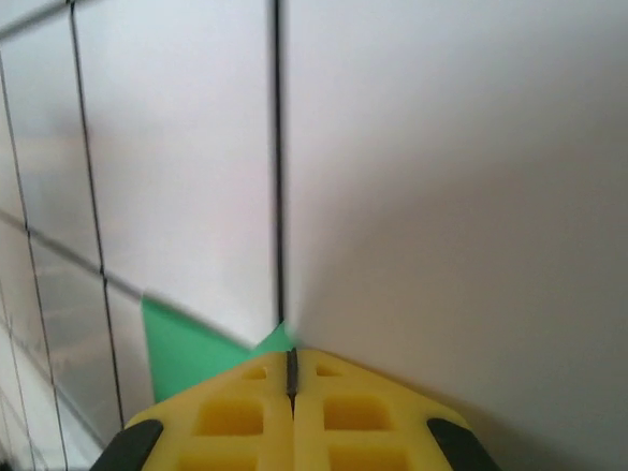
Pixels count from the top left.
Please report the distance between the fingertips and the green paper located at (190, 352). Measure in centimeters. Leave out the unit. 4.8
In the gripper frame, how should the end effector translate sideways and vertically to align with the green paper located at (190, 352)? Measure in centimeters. 3.1 to the left, 2.2 down
